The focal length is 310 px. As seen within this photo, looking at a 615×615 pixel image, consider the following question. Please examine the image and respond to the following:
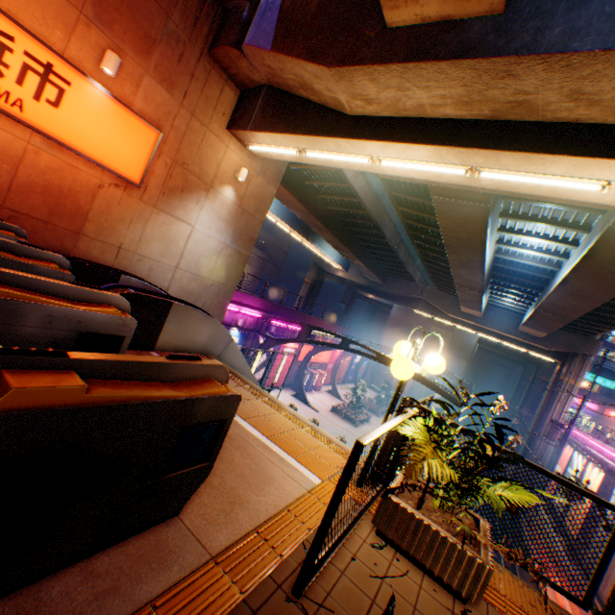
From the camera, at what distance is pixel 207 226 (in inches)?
430

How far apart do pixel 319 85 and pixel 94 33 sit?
5.15 metres

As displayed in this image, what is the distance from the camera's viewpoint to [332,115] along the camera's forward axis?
8.19m

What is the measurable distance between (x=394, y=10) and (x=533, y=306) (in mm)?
23369

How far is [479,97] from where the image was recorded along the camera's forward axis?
5809 millimetres

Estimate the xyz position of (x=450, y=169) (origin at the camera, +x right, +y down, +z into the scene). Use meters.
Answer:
(3.32, -3.21, 7.16)

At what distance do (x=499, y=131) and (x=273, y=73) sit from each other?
243 inches

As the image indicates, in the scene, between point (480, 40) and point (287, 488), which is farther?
point (480, 40)

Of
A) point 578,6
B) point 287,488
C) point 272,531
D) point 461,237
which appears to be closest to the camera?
point 272,531

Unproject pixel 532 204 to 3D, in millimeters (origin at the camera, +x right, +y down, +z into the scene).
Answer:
(8754, -4013, 11945)

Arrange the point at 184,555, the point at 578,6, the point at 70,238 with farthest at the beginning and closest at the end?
the point at 70,238
the point at 578,6
the point at 184,555

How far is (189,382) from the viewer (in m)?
2.31

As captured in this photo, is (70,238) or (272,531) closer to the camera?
(272,531)

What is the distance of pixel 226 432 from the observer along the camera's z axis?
2.63 metres

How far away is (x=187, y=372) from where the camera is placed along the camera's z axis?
231 cm

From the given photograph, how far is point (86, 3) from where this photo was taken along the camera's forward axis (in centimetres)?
662

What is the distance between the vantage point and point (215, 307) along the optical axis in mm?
12578

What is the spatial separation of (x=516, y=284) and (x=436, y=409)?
81.5 ft

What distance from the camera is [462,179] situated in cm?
746

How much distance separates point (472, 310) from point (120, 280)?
32.2 metres

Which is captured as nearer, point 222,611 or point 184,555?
point 222,611

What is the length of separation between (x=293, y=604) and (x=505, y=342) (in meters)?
37.1

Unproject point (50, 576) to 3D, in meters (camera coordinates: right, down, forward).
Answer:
(-1.45, 1.52, 1.74)
